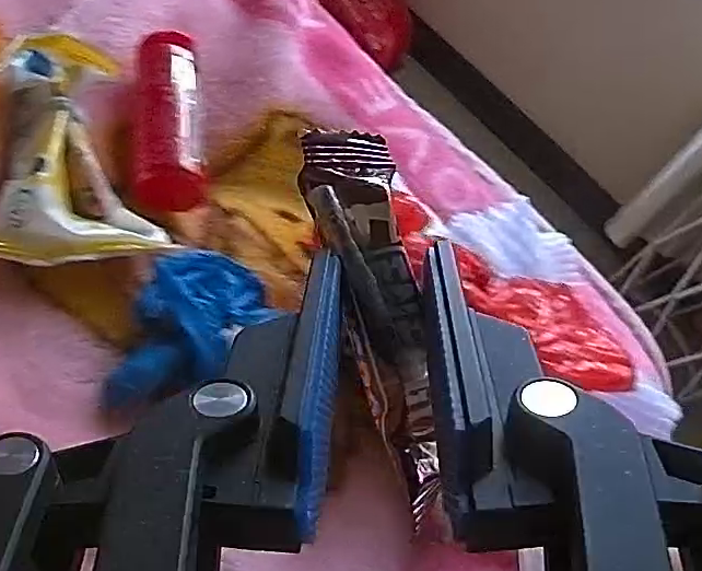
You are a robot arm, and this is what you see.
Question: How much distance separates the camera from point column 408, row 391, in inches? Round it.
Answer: 5 in.

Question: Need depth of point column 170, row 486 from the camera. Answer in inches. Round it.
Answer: Roughly 3 in.

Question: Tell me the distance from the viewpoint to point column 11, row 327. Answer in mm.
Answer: About 208 mm from the camera.

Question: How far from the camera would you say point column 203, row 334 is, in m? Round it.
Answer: Estimated at 0.22 m.

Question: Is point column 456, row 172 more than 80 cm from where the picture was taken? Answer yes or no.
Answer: no

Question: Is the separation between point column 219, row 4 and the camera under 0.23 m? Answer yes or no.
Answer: no

